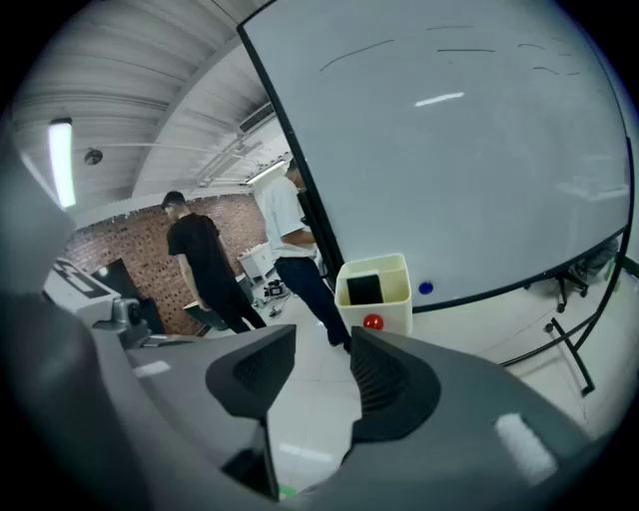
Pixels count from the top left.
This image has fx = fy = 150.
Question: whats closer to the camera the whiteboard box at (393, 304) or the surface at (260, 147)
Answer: The whiteboard box at (393, 304).

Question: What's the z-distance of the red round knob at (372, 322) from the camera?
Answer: 0.204 m.

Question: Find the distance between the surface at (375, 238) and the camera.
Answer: 0.281 m.

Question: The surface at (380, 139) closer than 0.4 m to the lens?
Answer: Yes.

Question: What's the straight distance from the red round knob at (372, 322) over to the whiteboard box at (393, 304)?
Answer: 0.040 m.

